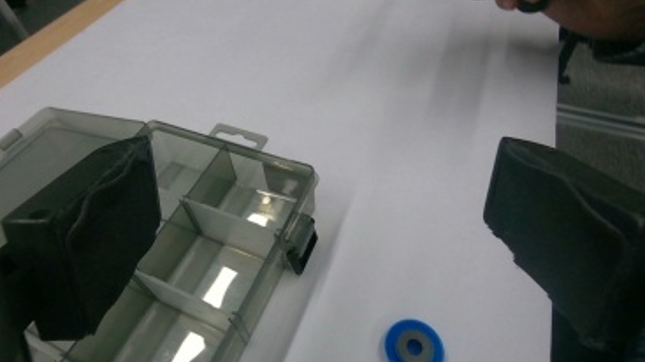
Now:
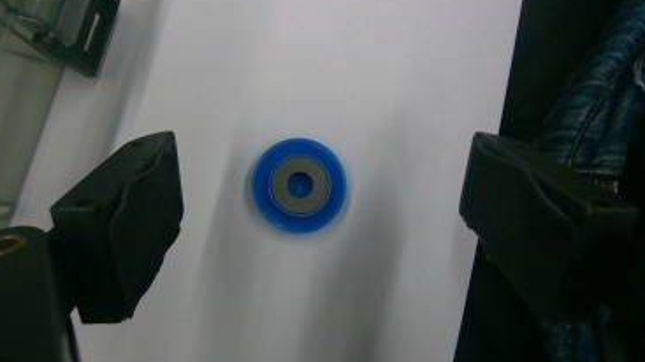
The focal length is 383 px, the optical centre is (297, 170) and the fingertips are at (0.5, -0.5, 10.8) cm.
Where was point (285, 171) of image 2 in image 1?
[404, 338]
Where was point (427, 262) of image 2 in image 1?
out of view
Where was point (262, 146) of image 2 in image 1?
[390, 323]
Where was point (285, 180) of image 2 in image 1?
[405, 343]
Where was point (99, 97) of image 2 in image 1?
[299, 287]
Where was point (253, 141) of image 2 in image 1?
[385, 320]
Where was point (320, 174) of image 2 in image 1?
[427, 342]
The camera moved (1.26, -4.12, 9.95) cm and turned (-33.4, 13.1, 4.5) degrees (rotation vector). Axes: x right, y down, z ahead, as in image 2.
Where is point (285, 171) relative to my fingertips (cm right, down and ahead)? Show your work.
Same point in image 1: (404, 338)
Lens distortion: small
Corrected for the turn = (404, 338) rotated by (33.4, -13.1, -4.5) degrees = (311, 97)
Parallax in y = 97 - 171 = -74 px
Pixels from centre = 97 - 170 = -73 px
Depth = (focal length × move down - pixels from centre × move ahead) / parallax = (383 × (-4.12) - (-73) × 9.95) / (-74) = (-1577.96 - (-726.35)) / (-74) = -851.61 / (-74) = 11.5 cm
Right of the camera = (x - centre x) × depth / focal length = (285 - 297) × 11.5 / 383 = -0.4 cm
Down from the camera = (y - centre y) × depth / focal length = (171 - 170) × 11.5 / 383 = 0.0 cm
Offset = (right, down, depth) - fingertips = (-0.4, 0.0, 11.5) - (0.5, -0.5, 10.8) = (-0.9, 0.5, 0.7) cm
Between the fingers? maybe
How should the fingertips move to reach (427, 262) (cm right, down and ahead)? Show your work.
Same point in image 1: out of view, so can't triangulate
Depth by eye ≈ 12.6 cm
Right of the camera = (x - centre x) × depth / focal length = (427 - 297) × 12.6 / 383 = 4.3 cm
Down from the camera = (y - centre y) × depth / focal length = (262 - 170) × 12.6 / 383 = 3.0 cm
Offset = (right, down, depth) - fingertips = (4.3, 3.0, 12.6) - (0.5, -0.5, 10.8) = (3.8, 3.5, 1.8) cm
Between the fingers? no
